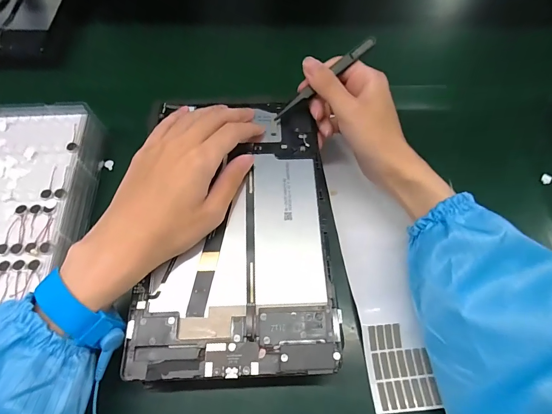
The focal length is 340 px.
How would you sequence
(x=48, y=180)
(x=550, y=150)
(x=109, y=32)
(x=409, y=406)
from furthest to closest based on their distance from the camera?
1. (x=109, y=32)
2. (x=550, y=150)
3. (x=48, y=180)
4. (x=409, y=406)

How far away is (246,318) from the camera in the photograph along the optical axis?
243 millimetres

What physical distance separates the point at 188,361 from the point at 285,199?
5.67 inches

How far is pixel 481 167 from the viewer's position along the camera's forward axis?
41.0 centimetres

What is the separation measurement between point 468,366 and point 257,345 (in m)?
0.15

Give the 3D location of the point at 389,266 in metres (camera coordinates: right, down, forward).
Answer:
(0.106, 0.056, 0.315)

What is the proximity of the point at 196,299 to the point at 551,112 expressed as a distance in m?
0.44

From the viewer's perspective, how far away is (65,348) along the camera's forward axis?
0.21 m

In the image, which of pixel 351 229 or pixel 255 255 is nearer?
pixel 255 255

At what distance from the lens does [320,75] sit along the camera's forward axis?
0.967 feet

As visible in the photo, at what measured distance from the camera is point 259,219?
0.28m

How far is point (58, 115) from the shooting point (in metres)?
0.34

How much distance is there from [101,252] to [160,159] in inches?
3.03

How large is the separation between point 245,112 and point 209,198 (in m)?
0.10

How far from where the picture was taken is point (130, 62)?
0.56m

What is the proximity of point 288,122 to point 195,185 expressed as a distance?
4.87 inches

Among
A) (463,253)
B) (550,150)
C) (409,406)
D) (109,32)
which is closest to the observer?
(463,253)

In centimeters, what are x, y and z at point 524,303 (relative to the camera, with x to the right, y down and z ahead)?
(16.7, 6.5, 22.6)

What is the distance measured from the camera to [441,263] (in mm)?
249

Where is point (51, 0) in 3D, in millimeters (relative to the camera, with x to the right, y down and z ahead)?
(-306, -282, 458)

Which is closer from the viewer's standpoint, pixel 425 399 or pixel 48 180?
pixel 425 399

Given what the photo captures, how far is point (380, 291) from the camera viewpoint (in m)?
0.30

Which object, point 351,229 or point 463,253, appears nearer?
point 463,253
